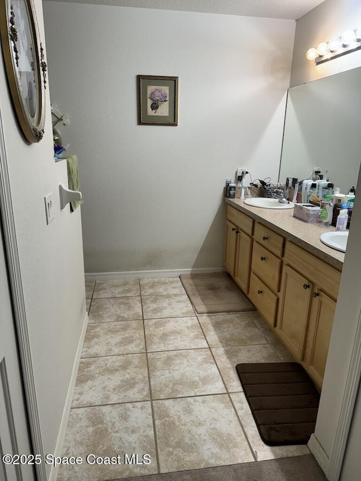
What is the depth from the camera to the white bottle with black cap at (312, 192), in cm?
273.8
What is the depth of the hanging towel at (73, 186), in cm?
195.9
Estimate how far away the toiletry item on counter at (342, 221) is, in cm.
213.5
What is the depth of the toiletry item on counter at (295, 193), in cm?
299.7
